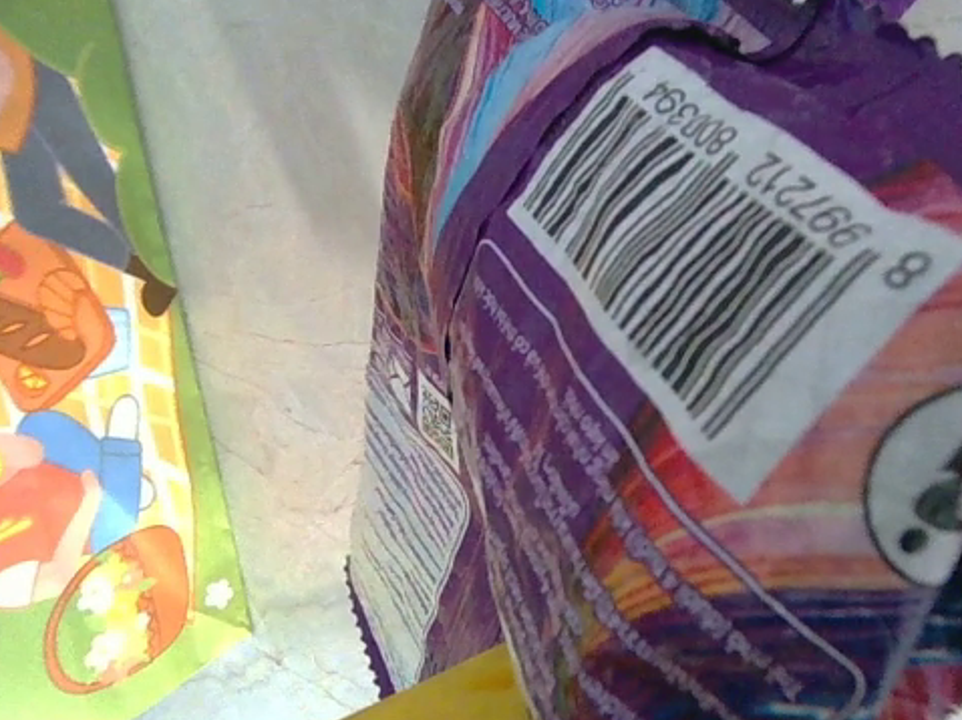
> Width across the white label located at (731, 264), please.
2.0 cm
